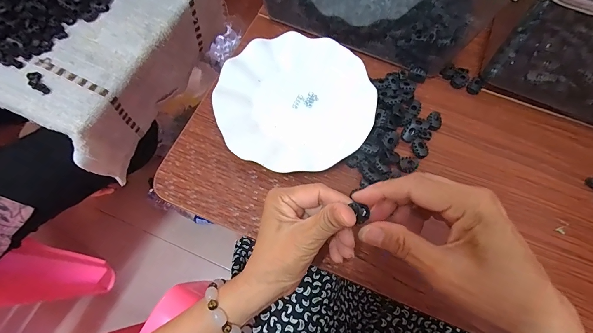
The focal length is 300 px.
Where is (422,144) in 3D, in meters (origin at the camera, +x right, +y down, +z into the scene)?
(0.146, -0.025, 0.348)

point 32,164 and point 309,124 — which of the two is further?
point 32,164

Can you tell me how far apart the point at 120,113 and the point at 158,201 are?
1.418ft

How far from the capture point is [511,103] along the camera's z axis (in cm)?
38.1

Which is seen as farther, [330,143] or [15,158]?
[15,158]

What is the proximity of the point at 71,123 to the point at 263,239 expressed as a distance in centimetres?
30.5

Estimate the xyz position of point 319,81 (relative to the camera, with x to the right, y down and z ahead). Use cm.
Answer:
(2.9, -10.6, 37.5)

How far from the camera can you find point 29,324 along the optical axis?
0.716 metres

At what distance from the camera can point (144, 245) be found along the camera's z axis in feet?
2.598

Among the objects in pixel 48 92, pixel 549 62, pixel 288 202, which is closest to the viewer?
pixel 288 202

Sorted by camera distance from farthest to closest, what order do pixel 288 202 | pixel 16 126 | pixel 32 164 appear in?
1. pixel 16 126
2. pixel 32 164
3. pixel 288 202

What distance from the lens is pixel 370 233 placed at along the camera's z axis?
22.0 cm

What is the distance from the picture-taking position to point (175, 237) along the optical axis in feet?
2.606

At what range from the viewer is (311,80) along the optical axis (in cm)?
37.7

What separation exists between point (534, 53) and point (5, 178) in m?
0.721

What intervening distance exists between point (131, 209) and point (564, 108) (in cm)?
89.4

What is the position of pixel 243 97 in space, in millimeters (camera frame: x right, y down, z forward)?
(-64, -84, 362)

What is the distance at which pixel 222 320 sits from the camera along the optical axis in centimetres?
24.4

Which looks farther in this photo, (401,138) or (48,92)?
(48,92)

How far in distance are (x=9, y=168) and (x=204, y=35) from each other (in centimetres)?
36.6

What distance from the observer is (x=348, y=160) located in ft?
1.119

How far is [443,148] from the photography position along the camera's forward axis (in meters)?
0.356

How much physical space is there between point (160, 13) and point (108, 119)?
0.576ft
